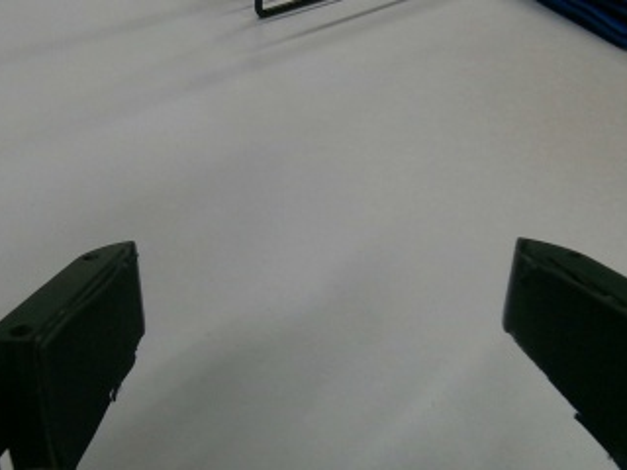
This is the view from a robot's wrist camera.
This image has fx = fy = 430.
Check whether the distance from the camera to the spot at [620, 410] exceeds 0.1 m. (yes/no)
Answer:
no
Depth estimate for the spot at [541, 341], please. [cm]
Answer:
It's roughly 8.4 cm from the lens.
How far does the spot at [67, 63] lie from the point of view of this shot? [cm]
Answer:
Its depth is about 19.9 cm.
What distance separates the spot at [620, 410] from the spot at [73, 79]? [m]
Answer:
Best guess: 0.227 m.
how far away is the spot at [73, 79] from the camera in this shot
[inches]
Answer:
It's 7.6 in away.
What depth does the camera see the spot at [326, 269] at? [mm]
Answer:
The spot at [326, 269] sits about 155 mm away.
